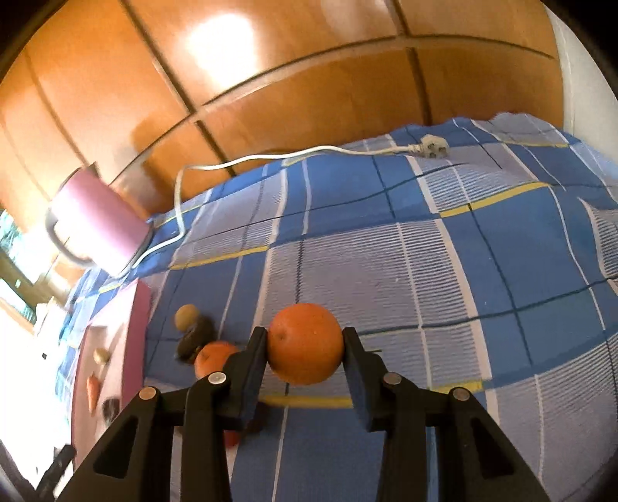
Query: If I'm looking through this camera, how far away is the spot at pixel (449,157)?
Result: about 22.8cm
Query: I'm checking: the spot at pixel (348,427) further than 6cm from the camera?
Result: yes
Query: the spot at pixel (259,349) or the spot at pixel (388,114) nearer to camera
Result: the spot at pixel (259,349)
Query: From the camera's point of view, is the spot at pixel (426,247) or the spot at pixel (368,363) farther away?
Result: the spot at pixel (426,247)
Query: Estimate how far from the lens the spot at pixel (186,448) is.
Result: about 4.3cm
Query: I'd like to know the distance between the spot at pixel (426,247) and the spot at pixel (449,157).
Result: about 14.9cm
